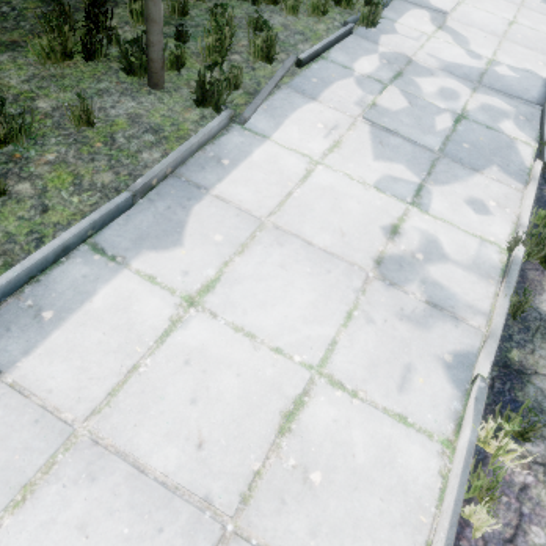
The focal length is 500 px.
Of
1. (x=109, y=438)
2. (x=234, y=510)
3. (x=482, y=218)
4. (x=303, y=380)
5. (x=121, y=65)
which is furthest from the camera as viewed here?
(x=121, y=65)

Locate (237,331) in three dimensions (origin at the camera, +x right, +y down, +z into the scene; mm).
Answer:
(-220, 377, 3645)

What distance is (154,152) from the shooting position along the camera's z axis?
471 cm

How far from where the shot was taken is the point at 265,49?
5827 mm

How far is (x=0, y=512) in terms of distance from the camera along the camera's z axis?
2.93 meters

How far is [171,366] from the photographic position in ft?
11.4

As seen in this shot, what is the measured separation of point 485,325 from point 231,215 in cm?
226

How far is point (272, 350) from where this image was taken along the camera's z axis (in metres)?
3.57

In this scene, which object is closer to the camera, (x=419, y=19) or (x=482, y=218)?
(x=482, y=218)

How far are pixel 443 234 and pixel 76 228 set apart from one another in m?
3.04

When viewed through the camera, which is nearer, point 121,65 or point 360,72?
point 121,65

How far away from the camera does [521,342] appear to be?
3.83 metres

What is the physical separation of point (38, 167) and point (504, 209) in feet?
14.1

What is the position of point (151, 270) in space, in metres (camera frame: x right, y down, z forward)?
(-0.87, -0.05, 3.90)

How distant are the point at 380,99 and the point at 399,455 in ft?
13.4

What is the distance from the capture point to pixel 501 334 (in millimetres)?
3856

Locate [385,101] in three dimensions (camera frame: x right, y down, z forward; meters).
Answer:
(1.36, -2.08, 5.72)

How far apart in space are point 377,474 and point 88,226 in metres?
2.63

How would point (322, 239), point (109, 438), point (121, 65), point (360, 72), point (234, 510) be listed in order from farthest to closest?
point (360, 72) → point (121, 65) → point (322, 239) → point (109, 438) → point (234, 510)

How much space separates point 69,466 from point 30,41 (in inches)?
184

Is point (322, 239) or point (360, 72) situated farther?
point (360, 72)

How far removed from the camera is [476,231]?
4538mm

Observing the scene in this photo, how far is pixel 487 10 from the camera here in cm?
822
